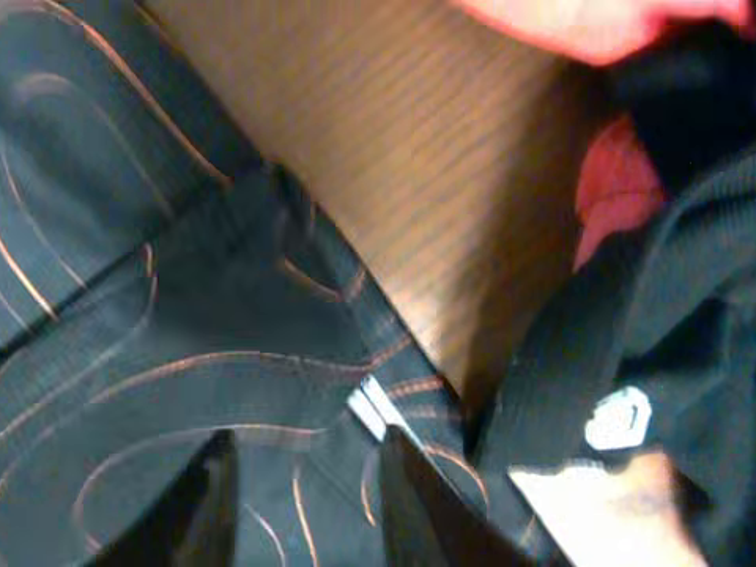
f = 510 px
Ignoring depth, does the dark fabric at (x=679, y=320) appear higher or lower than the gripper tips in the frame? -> higher
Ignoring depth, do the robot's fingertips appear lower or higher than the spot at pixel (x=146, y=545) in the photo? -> higher
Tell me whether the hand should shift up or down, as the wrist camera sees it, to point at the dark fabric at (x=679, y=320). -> up
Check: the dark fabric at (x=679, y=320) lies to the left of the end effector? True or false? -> false
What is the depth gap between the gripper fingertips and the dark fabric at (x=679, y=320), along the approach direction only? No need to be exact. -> about 3 centimeters
